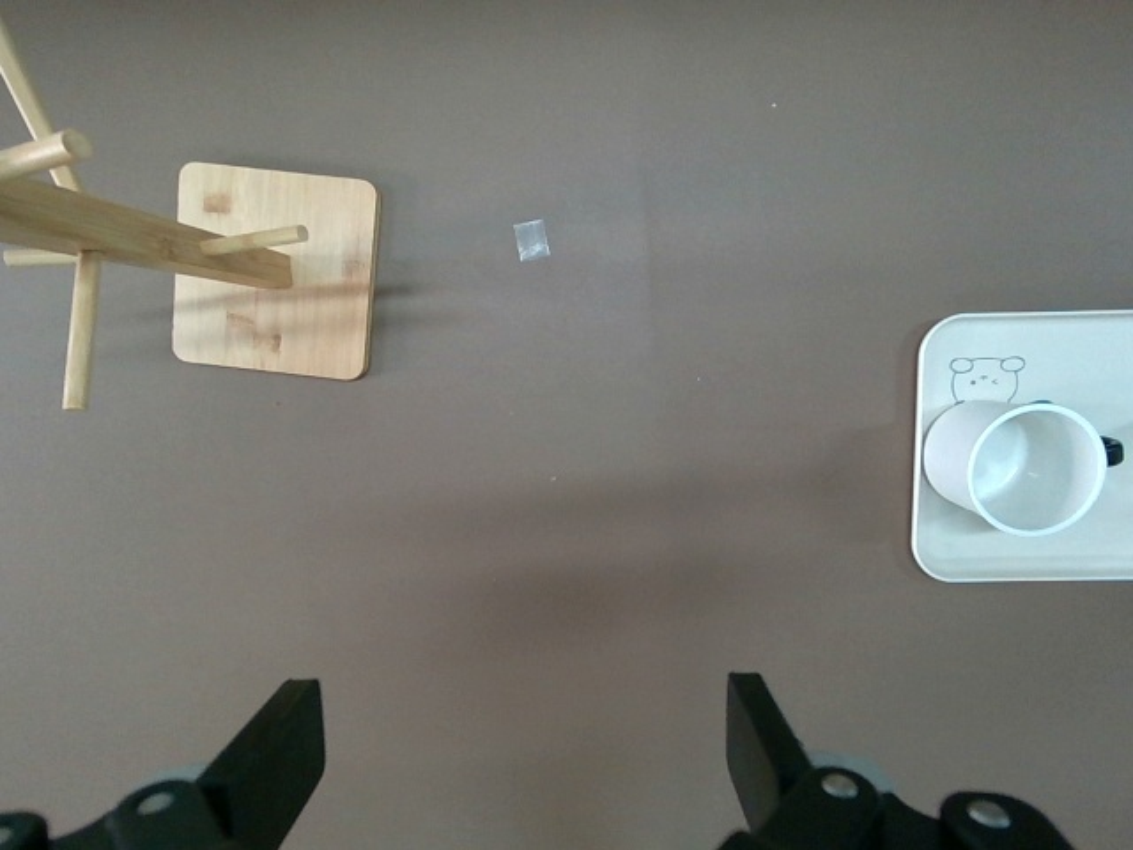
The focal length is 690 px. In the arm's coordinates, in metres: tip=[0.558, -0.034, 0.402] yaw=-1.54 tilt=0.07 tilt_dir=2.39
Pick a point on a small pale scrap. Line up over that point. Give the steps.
Small pale scrap: pixel (533, 247)
Spot straight below the gripper: (583, 440)
Gap right in the image ~ -0.037 m
Gap up in the image ~ 0.157 m
Image right, in the arm's axes = (cos(yaw), sin(yaw)) = (cos(-1.54), sin(-1.54)) = (0.031, -1.000)
Image up, in the arm's axes = (-sin(yaw), cos(yaw)) = (1.000, 0.031)
Move = gap right * image right + gap up * image up = -0.037 * (0.031, -1.000) + 0.157 * (1.000, 0.031) = (0.156, 0.042) m
Goal = tip + move = (0.558, -0.034) + (0.156, 0.042) = (0.714, 0.008) m
Distance to move = sqrt(0.156**2 + 0.042**2) = 0.162 m
Lined up to begin with (within 0.02 m)? 0.162 >= 0.02, so no
